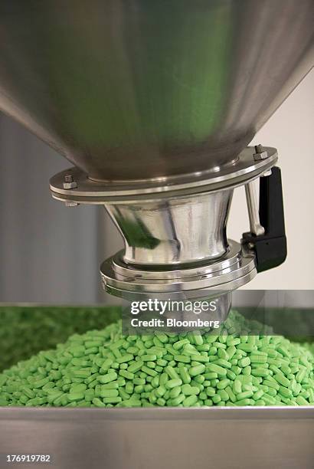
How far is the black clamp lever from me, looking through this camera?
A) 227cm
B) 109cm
B
